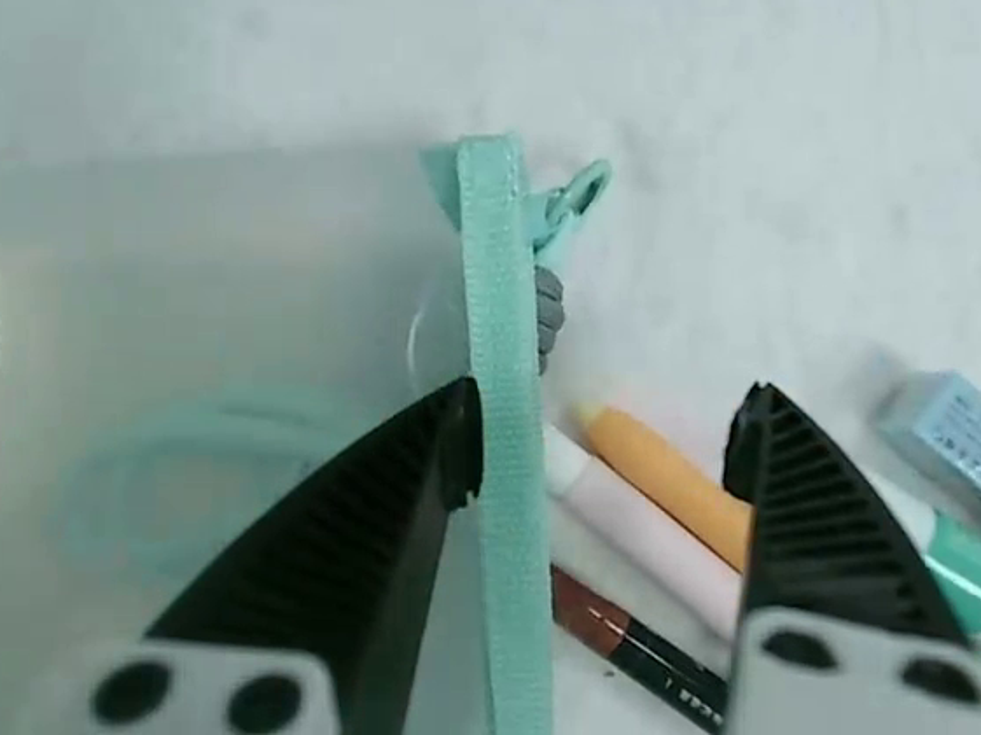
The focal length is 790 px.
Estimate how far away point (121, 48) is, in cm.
20.6
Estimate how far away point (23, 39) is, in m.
0.21
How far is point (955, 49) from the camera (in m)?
0.19
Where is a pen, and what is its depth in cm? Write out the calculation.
Position in the image: (656, 475)
Opposite edges: (651, 501), (687, 457)
Size in pixels = sqrt((687 - 651)**2 + (501 - 457)**2) = 57 px
True size ~ 1.2 cm
Distance from the camera = focal length * true size / size in pixels = 790 * 1.2 / 57 = 16.6 cm
